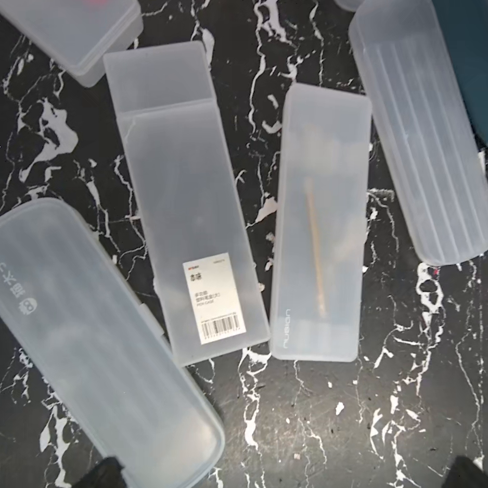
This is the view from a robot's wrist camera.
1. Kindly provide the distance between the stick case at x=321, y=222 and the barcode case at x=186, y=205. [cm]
About 11 cm
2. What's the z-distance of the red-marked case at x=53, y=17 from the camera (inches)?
About 9 in
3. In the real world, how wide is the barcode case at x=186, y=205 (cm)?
About 7 cm
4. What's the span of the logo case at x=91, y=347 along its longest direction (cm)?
About 22 cm
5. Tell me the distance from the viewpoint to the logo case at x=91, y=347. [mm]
About 249 mm
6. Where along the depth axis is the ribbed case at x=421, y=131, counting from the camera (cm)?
About 30 cm
